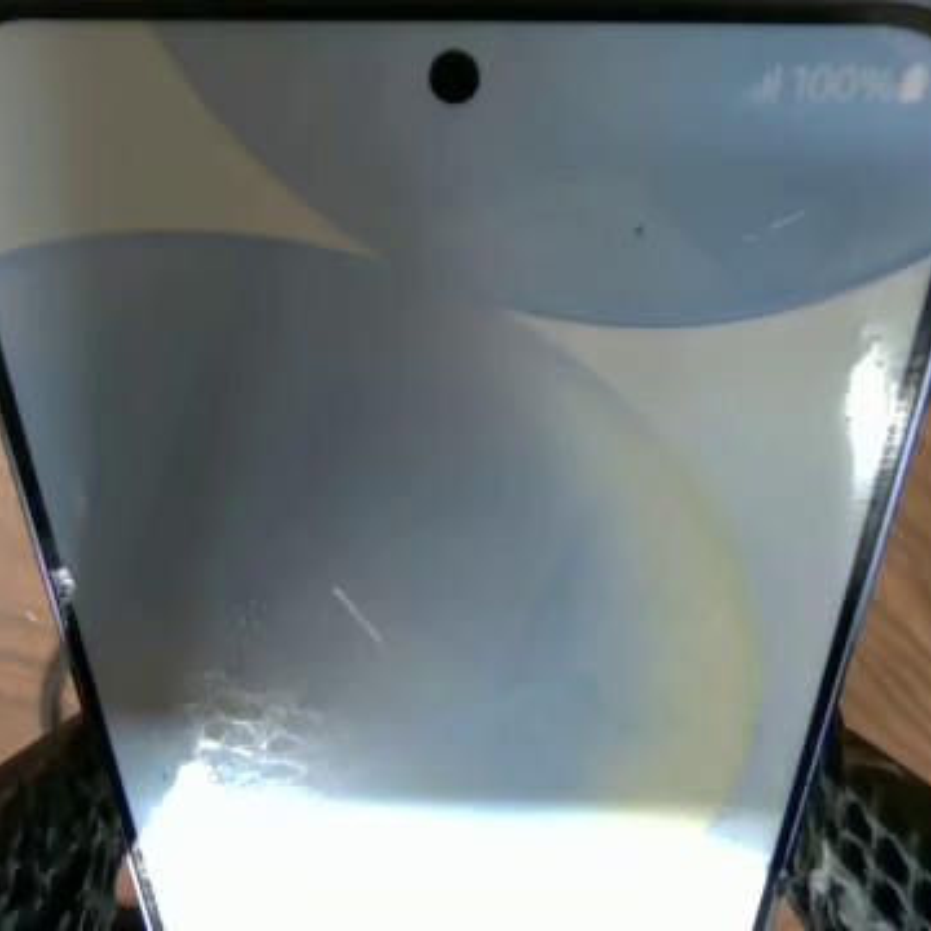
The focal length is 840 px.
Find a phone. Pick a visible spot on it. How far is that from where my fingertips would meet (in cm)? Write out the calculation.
Where the fingertips would meet: at (467, 764), depth ≈ 9.5 cm
Phone: at (459, 283), depth ≈ 6.4 cm
Ahead = object depth - fingertip depth = 6.4 - 9.5 = -3.1 cm
Right of the fingertips ≈ 0.0 cm
Down from the fingertips ≈ -4.8 cm
Distance = sqrt(ahead^2 + right^2 + down^2) = sqrt((-3.1)^2 + 0.0^2 + (-4.8)^2) = 5.7 cm
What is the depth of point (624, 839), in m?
0.090
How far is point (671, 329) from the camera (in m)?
0.064
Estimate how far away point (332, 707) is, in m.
0.082
